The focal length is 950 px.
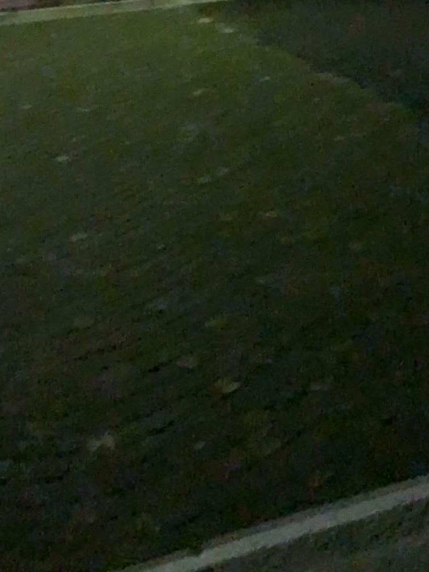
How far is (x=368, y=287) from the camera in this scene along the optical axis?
384cm

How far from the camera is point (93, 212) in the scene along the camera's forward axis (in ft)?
15.5

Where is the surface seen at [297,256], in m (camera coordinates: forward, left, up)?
(4.14, -0.36, 0.13)

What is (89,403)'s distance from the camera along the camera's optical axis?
3.19 meters

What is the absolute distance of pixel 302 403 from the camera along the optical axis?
3.14m

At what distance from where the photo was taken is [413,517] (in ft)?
7.87

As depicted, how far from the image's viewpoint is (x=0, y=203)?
488cm

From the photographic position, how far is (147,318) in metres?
3.70

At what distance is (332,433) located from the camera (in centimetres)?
297

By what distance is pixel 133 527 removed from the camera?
2608 millimetres

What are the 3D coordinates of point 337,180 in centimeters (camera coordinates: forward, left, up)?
(494, -64, 55)
